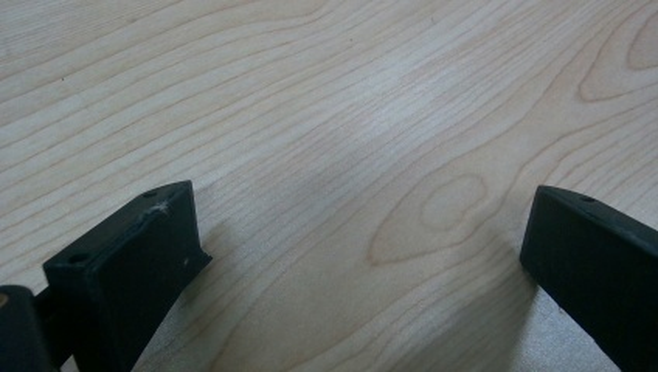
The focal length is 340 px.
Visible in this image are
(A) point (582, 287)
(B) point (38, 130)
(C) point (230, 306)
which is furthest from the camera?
(B) point (38, 130)

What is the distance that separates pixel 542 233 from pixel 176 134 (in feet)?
0.37

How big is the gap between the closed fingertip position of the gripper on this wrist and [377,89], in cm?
4.4

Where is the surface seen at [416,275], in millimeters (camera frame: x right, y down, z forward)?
(25, 25, 96)

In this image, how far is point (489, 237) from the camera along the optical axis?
3.94 inches

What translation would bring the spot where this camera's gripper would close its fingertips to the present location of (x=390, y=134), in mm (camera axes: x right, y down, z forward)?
(11, -25, 1)

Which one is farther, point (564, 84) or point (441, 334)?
point (564, 84)

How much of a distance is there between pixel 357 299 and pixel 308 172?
4.2 cm

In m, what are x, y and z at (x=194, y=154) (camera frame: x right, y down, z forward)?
(-0.044, -0.011, 0.111)

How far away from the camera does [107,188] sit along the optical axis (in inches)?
4.19

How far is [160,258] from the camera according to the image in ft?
0.23

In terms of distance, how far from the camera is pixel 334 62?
0.13 meters

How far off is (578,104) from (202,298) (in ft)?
0.46

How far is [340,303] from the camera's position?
93 mm

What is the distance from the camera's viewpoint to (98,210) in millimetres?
104

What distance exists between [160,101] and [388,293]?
0.10 m

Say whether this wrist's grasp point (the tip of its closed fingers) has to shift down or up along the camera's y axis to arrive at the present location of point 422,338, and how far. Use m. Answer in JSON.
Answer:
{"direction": "down", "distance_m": 0.033}

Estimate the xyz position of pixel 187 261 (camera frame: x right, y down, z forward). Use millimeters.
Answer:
(-34, 18, 80)

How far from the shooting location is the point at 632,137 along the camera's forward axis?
11.4 cm

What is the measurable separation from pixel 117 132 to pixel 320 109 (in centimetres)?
7.0

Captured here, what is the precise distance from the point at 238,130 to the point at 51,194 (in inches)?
2.42

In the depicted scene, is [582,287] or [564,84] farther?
[564,84]

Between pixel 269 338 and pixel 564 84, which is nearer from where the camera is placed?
pixel 269 338

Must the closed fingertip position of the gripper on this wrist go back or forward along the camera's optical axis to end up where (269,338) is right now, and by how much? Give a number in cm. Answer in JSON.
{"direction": "back", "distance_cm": 2.4}

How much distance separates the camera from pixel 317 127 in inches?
4.53

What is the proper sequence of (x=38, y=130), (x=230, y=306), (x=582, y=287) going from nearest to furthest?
(x=582, y=287) < (x=230, y=306) < (x=38, y=130)

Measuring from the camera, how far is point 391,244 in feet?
0.33
